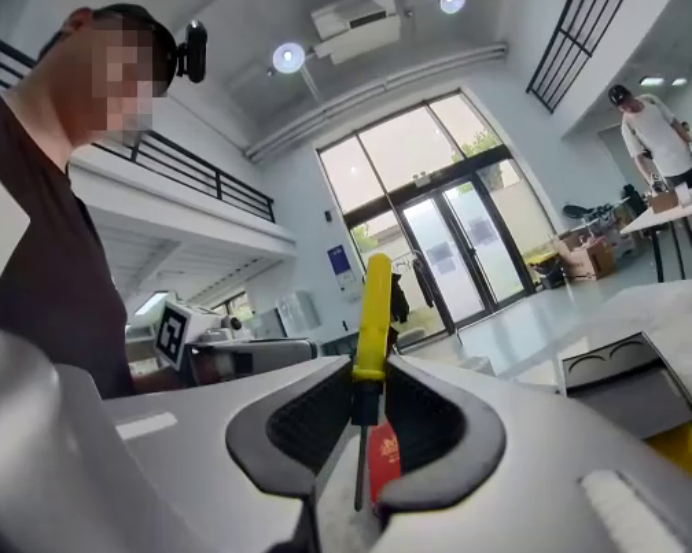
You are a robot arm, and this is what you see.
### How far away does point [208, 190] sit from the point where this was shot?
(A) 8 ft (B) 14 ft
A

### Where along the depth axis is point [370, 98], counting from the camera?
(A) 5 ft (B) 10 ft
B

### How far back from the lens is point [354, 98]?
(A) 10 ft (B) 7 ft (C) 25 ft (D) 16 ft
A

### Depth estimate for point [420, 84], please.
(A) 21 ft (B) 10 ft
B

